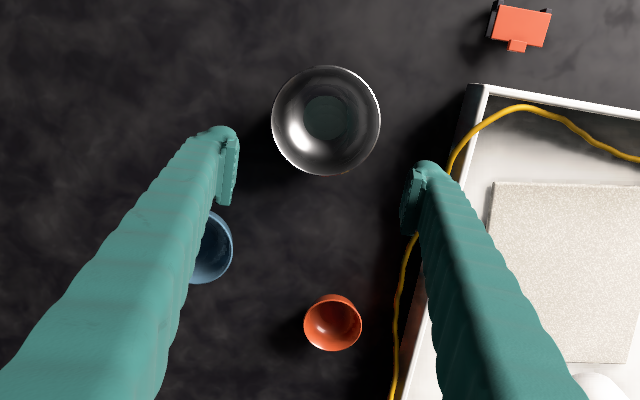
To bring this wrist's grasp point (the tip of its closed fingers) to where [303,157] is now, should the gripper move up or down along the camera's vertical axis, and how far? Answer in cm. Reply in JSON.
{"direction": "up", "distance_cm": 2.9}

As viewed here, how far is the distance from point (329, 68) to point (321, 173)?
0.322 ft

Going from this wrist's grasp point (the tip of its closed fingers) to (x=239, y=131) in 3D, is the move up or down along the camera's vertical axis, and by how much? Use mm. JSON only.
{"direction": "up", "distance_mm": 58}

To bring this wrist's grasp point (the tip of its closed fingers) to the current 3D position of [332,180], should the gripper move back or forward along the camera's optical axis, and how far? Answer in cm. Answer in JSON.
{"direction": "forward", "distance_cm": 17.5}

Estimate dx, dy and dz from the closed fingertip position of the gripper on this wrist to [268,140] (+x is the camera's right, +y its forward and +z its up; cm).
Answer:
(-5.5, 16.4, 4.9)

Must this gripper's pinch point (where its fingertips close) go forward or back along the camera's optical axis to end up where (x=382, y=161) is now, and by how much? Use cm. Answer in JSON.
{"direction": "forward", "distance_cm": 16.8}

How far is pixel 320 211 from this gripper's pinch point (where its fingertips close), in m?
0.19

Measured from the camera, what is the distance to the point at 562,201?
0.47m

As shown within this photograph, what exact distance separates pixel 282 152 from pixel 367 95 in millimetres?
97

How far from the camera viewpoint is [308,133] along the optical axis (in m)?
0.46

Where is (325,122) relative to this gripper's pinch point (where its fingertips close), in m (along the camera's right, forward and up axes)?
(0.005, 0.151, 0.065)

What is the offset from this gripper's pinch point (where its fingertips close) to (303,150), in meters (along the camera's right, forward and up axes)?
(-0.018, 0.149, 0.036)

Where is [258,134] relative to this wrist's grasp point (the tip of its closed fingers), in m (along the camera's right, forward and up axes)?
(-0.066, 0.162, 0.055)

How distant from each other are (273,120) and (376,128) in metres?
0.10

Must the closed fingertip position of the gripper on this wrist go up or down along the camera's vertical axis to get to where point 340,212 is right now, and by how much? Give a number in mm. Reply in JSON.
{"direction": "down", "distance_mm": 28}

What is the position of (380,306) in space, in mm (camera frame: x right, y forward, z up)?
(72, 520, -126)

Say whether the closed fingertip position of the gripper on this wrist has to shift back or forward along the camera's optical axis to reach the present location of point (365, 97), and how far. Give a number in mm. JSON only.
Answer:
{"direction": "forward", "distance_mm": 121}

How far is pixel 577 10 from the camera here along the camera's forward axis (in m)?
0.43

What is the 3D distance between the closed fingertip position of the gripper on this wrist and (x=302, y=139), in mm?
160

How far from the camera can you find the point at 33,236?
1.644 feet
